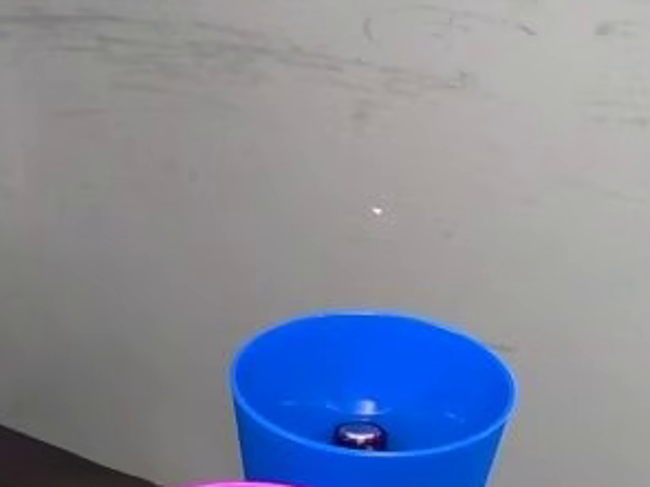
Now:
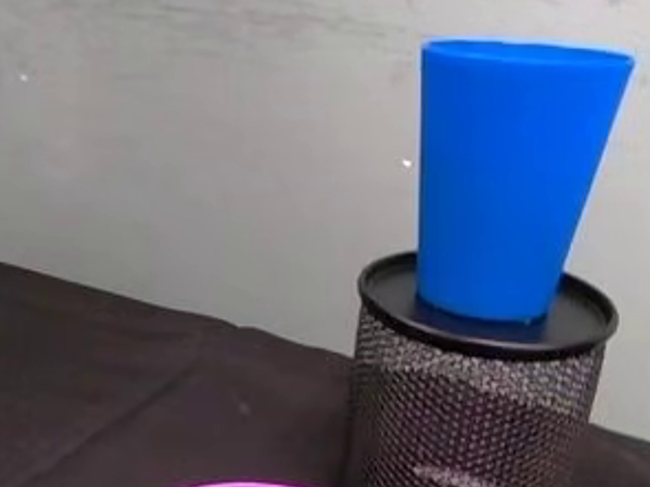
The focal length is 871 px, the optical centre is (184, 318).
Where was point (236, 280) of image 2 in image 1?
[207, 327]
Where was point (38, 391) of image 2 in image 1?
out of view
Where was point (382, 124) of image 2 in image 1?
[346, 167]
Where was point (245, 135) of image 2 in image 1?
[200, 177]
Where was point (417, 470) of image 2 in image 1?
out of view
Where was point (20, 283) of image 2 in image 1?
out of view
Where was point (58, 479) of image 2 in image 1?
out of view
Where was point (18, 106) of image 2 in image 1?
out of view
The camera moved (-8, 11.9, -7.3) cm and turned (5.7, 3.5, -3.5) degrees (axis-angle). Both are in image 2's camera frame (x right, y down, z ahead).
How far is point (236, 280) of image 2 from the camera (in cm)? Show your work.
Match in image 1: (207, 327)
Lens distortion: small
Without the rotation = (207, 327) rotated by (-5.7, -3.5, 3.5) degrees = (150, 414)
Disparity in y = 414 - 280 = 134 px
Pixels from centre = 414 - 318 = 96 px
Depth = (focal length * move down - pixels from centre * move ahead) / disparity = (871 * 11.9 - 96 * (-7.3)) / 134 = (10364.9 - (-700.8)) / 134 = 11065.7 / 134 = 82.6 cm
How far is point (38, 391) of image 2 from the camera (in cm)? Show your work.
Match in image 1: out of view, so can't triangulate
Estimated depth ≈ 41.8 cm
